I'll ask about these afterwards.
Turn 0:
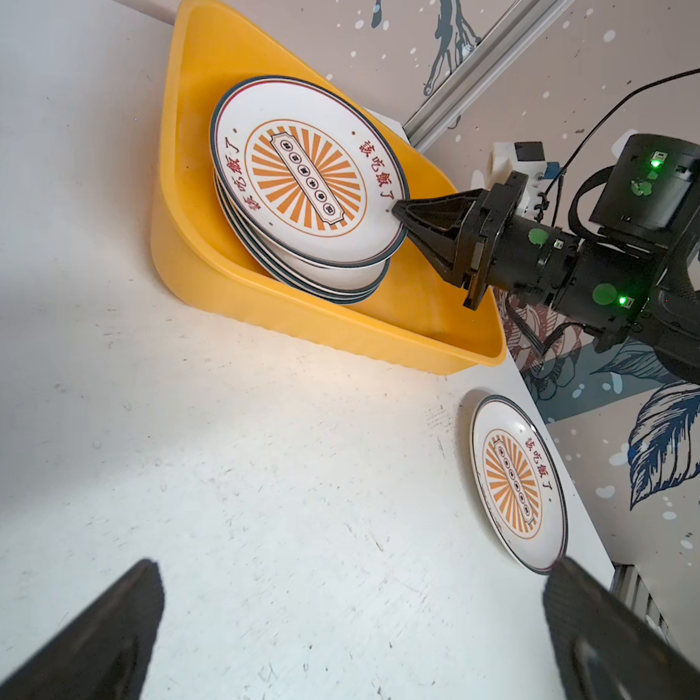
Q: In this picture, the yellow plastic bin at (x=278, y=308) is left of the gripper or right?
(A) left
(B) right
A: (A)
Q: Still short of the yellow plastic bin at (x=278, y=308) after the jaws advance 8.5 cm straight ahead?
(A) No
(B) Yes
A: (B)
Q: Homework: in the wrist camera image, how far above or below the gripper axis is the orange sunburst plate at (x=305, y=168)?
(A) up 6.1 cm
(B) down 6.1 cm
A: (A)
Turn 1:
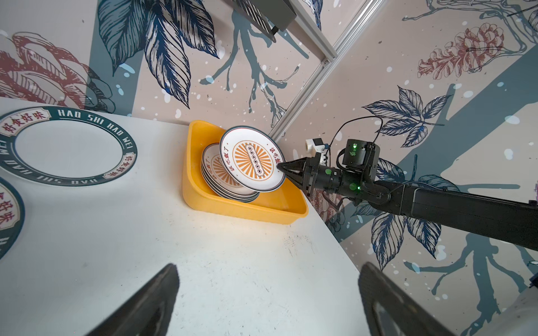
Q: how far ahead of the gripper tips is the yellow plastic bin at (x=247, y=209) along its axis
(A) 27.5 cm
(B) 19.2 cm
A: (A)
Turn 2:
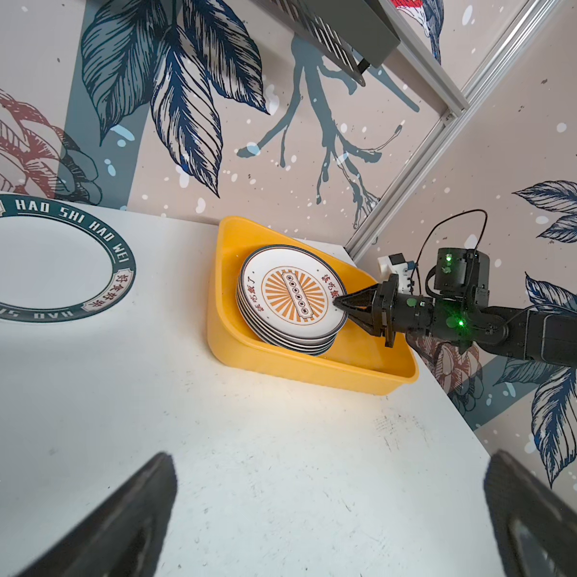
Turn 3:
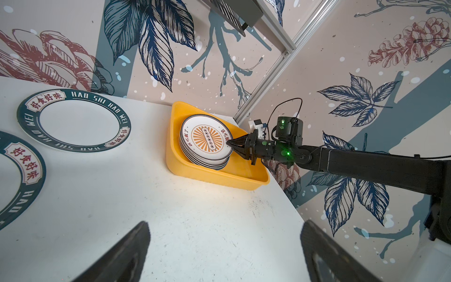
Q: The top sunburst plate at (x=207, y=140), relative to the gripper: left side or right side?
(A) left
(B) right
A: (A)
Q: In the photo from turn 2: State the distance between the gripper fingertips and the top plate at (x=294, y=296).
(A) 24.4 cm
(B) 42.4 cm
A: (B)
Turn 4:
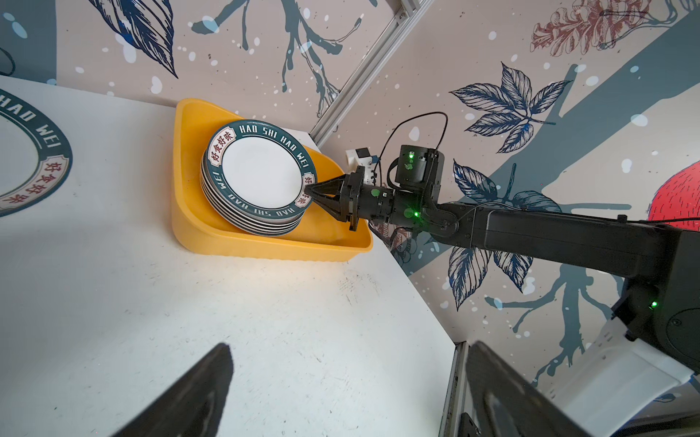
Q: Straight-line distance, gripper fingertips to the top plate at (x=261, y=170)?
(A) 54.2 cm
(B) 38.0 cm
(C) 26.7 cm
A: (B)
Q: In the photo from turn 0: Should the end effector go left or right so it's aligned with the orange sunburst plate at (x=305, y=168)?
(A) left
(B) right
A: (A)
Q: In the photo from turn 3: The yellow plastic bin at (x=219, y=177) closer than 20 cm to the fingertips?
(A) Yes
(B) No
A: (B)
